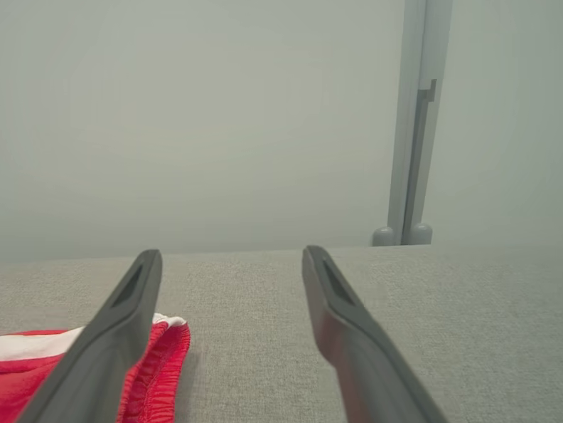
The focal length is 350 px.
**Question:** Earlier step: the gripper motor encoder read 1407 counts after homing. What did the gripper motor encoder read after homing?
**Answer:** 1407 counts

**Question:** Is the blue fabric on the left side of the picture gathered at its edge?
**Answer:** The fabric is red and white, not blue, and its edge is gathered.

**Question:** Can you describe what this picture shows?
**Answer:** Two grey gripper fingers reach over a grey textured surface with a piece of red and white fabric on the left, in front of pale panels joined by a grey upright post.

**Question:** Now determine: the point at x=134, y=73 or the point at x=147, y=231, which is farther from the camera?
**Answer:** point at x=147, y=231

